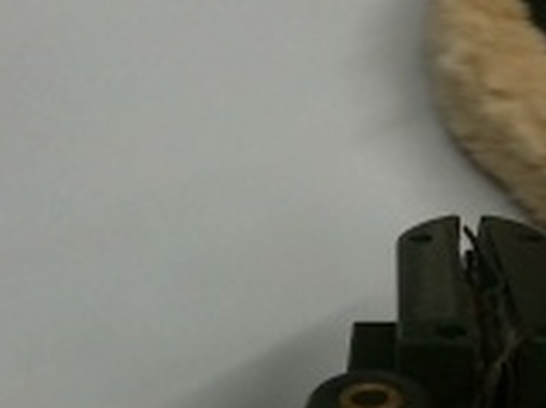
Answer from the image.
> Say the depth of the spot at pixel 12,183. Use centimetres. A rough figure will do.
18 cm, roughly.
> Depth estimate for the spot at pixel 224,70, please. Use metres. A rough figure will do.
Depth: 0.19 m.
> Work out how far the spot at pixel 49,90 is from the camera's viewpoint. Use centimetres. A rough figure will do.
It's roughly 19 cm from the lens.
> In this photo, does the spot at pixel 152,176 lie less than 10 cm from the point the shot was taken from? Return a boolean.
false
